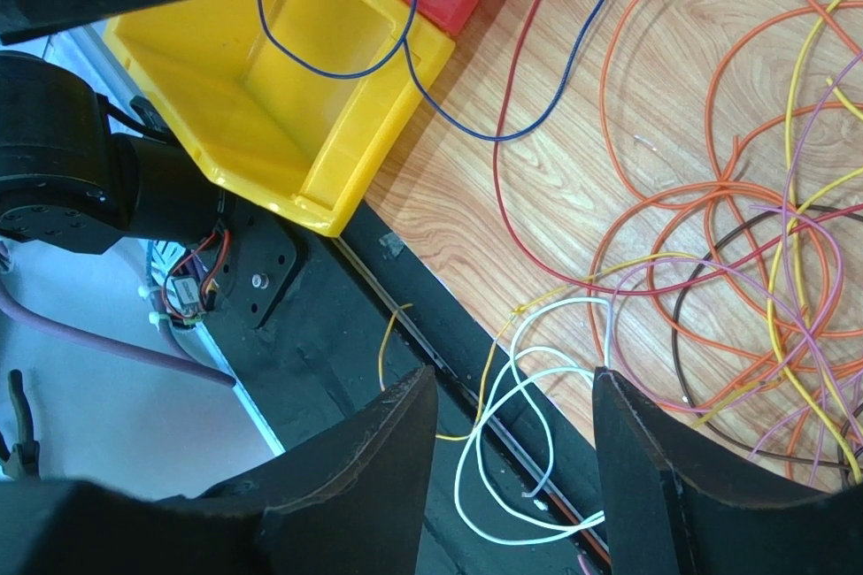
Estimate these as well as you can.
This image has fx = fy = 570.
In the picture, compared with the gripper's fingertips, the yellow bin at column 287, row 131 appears higher.
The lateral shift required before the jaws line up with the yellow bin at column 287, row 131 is 5.7 in to the left.
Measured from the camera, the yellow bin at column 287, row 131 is 14.3 in away.
